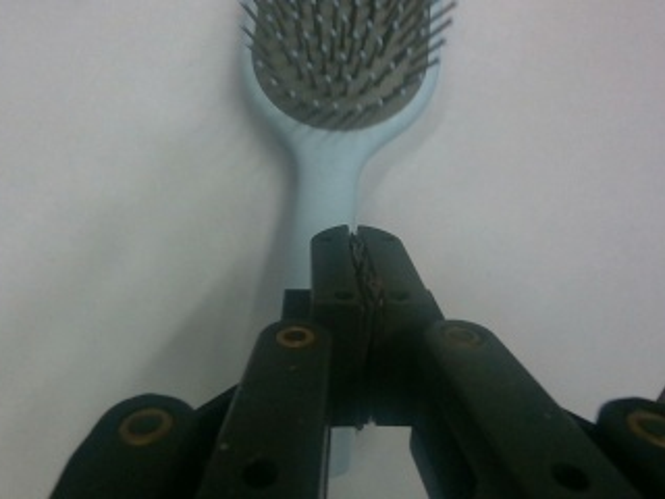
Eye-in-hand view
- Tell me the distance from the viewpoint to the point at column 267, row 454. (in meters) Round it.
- About 0.05 meters.
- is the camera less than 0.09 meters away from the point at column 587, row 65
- No.
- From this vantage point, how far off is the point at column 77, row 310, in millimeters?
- About 164 millimeters.
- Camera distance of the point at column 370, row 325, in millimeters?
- About 80 millimeters.
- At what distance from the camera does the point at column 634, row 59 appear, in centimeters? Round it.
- About 19 centimeters.
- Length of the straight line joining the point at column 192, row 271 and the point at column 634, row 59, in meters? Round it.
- About 0.19 meters.
